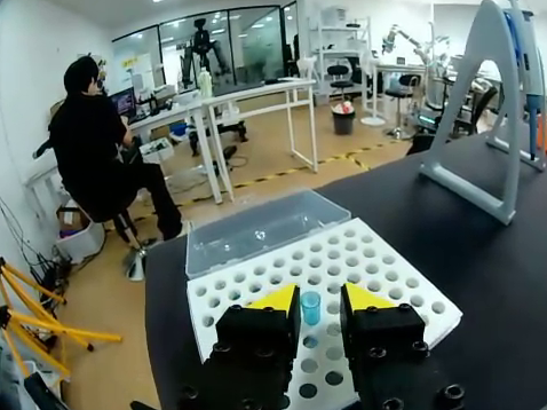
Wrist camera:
(1) I want to know how far the white tip box at column 398, row 280 is from the camera.
Options: 0.12 meters | 0.40 meters | 0.22 meters | 0.74 meters
Solution: 0.12 meters
(2) Quick one: point column 236, row 4 or point column 386, row 207, which is farther out from the camera?
Options: point column 386, row 207 | point column 236, row 4
Solution: point column 236, row 4
(3) Which is the far one, point column 223, row 39 or point column 444, row 227?
Options: point column 223, row 39 | point column 444, row 227
Solution: point column 223, row 39
